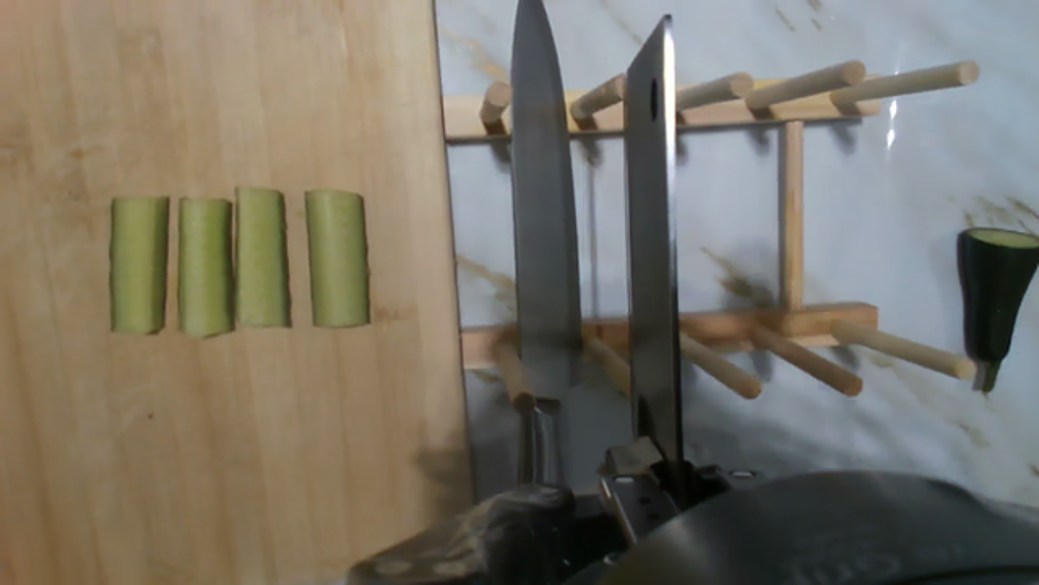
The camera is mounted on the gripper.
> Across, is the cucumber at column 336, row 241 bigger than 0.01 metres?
yes
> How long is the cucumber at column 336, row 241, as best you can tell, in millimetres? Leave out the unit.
60
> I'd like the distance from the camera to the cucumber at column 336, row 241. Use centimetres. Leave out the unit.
32.8
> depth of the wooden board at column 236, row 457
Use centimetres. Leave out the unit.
35.1
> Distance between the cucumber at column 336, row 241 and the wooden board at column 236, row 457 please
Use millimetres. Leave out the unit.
117
